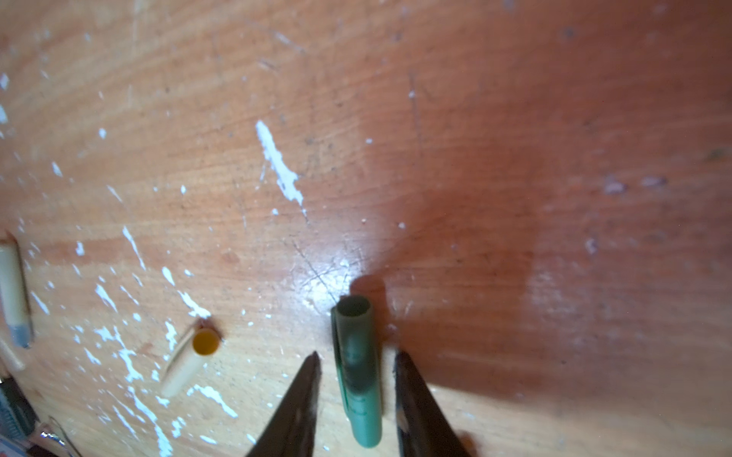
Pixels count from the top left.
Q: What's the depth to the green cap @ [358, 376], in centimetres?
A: Estimated at 8.9 cm.
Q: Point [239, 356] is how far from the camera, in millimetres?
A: About 130 mm from the camera.
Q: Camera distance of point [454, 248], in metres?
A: Point [454, 248] sits about 0.076 m away.
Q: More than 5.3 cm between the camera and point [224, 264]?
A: Yes
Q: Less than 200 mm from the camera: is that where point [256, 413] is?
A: Yes
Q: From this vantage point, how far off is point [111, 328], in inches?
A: Roughly 6.7 in from the viewpoint.
